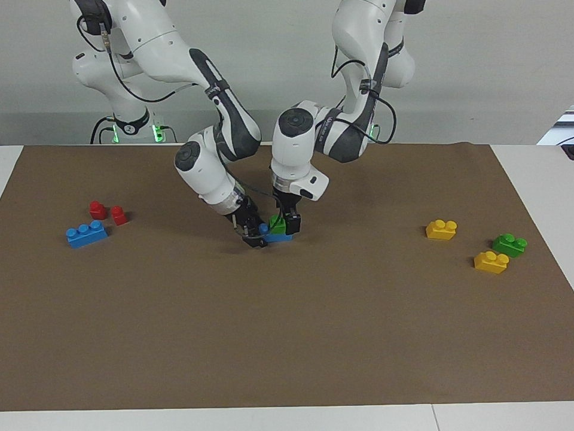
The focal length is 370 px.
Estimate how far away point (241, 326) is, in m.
0.883
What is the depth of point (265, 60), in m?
1.686
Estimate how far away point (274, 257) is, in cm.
99.7
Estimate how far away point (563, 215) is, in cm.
110.3
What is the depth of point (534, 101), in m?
1.936
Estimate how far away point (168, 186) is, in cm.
113.6
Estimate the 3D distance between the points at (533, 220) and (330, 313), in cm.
70.3
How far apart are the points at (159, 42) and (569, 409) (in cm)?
117.3
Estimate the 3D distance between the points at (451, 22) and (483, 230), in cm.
102.8
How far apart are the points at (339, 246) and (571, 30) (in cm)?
160.4
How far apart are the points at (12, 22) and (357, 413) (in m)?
1.836
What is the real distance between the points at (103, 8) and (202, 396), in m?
0.847
